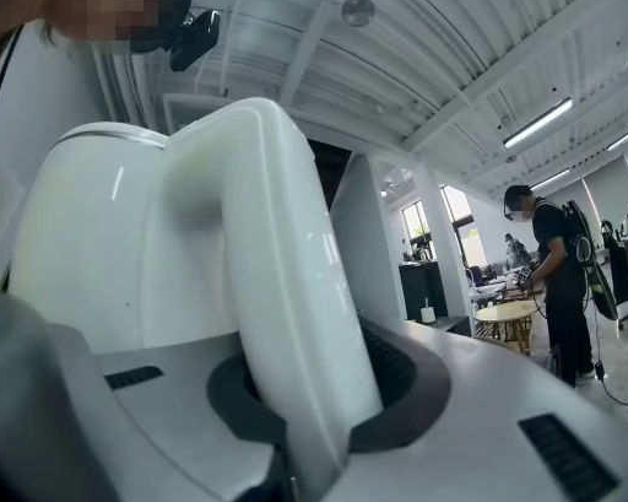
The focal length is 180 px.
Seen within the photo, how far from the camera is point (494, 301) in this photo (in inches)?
67.91

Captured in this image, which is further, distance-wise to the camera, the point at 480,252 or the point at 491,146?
the point at 480,252

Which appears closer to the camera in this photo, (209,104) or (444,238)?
(209,104)

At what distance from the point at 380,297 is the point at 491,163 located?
333.8 centimetres

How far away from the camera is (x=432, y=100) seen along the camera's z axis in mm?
1437

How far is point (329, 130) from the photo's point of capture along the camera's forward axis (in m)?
1.696

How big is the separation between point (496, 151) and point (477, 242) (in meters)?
3.500

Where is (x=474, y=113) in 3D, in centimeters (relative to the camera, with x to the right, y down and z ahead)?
(206.3, -173.6, 149.1)

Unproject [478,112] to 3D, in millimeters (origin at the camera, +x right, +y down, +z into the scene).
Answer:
(2059, -1693, 1405)

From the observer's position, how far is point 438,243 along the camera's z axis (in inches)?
82.21

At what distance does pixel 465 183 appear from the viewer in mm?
2864

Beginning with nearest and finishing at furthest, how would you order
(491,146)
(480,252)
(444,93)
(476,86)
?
1. (476,86)
2. (444,93)
3. (491,146)
4. (480,252)

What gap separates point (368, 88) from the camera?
1405 millimetres

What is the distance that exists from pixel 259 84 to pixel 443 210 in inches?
102.68

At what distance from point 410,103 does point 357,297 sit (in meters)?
2.417

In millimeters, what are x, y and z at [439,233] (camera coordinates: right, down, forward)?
(1606, -188, 2062)

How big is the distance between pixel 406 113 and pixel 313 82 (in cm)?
116.4

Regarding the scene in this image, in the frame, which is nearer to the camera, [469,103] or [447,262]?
[469,103]

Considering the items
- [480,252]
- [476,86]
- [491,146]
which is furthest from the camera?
[480,252]

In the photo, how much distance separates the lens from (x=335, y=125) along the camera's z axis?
165.9 centimetres

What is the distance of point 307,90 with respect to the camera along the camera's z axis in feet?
4.719

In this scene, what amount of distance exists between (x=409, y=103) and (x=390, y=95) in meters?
0.272

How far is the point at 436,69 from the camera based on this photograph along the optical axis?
0.948 meters
